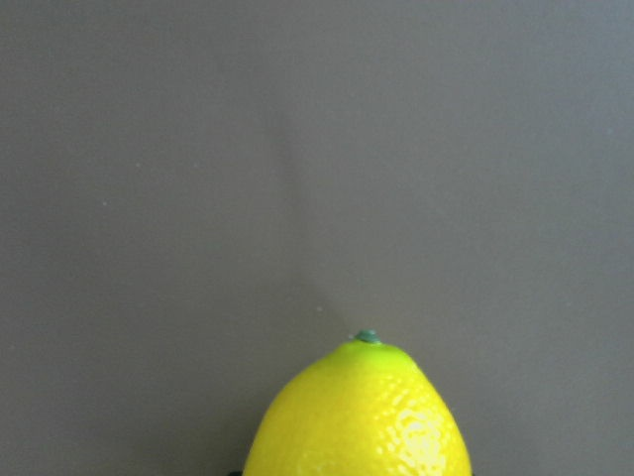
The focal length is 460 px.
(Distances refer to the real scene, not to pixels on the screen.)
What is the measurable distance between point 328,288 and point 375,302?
1.8 cm

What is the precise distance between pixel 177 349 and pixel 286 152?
0.251ft

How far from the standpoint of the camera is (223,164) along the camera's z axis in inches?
6.03

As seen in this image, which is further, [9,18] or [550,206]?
[550,206]

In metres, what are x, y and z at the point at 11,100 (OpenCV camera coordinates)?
(-0.096, -0.044, 0.144)

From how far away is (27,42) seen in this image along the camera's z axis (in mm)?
143

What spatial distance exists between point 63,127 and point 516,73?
0.505ft

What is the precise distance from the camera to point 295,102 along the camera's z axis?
0.506 ft

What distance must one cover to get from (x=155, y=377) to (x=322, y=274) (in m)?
0.07

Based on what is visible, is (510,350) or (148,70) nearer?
(148,70)

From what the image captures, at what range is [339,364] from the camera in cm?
12.0

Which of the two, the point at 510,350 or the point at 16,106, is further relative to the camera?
the point at 510,350

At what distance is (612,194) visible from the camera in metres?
0.17

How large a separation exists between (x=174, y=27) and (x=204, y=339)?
103 millimetres

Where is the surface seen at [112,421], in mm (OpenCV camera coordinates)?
(-69, 62, 156)

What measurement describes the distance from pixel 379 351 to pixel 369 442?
0.03 metres

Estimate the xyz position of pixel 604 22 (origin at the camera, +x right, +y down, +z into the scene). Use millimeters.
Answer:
(103, -78, 164)

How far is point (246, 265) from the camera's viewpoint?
0.514ft

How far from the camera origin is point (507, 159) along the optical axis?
16.4cm

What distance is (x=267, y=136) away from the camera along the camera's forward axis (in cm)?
15.4

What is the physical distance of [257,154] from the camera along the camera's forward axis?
154 millimetres
